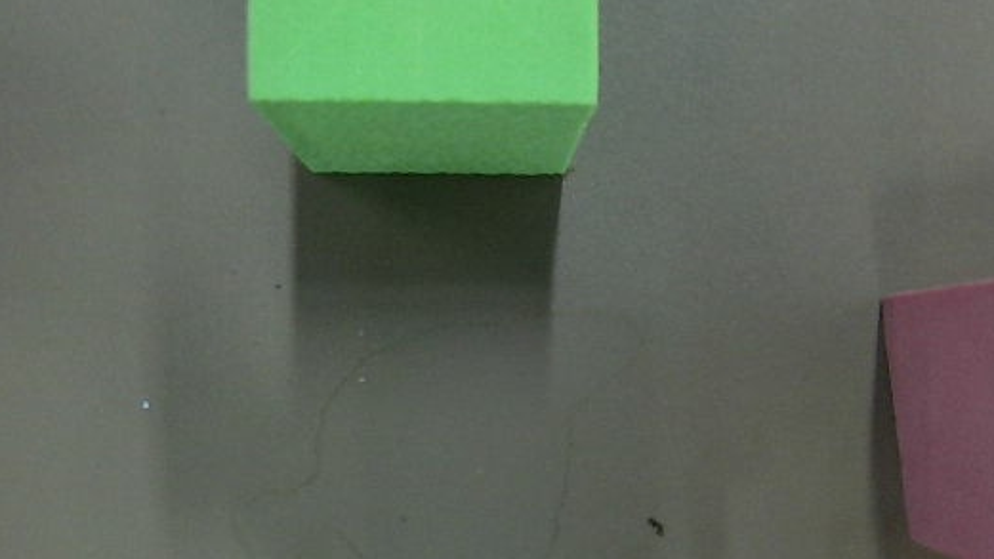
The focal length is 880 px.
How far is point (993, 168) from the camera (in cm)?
21.0
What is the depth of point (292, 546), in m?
0.214
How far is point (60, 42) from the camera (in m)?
0.209
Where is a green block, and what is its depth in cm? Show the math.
Location: (414, 46)
Edge pixels: (248, 48), (596, 48)
Span in the image = 596 - 248 = 348 px
True span ≈ 5.9 cm
Depth = focal length * true span / span in the image = 880 * 5.9 / 348 = 14.9 cm
